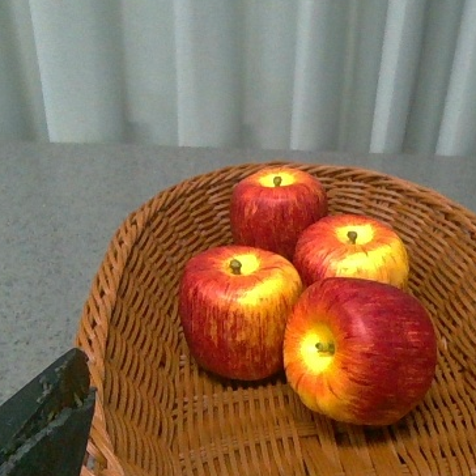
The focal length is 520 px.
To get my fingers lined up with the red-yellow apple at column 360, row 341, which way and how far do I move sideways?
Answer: Looks like 1.5 in right.
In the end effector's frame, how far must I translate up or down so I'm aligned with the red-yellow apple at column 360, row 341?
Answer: Go 3.0 in down.
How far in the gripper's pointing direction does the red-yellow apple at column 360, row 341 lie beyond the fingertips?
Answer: Roughly 3.7 in.
